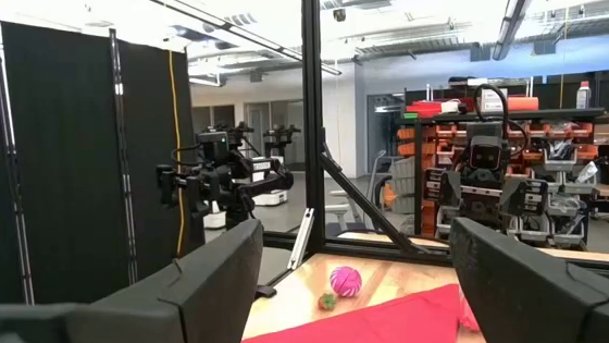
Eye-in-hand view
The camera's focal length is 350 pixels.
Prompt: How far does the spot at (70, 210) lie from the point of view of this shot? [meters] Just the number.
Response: 1.955

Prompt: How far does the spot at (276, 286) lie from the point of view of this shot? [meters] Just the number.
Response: 0.660

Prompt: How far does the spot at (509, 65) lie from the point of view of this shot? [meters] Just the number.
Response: 4.490

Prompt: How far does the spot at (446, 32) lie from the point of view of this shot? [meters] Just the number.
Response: 4.670

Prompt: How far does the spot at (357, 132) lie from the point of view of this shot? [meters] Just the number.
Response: 5.077

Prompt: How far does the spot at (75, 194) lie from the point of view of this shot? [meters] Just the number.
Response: 1.980

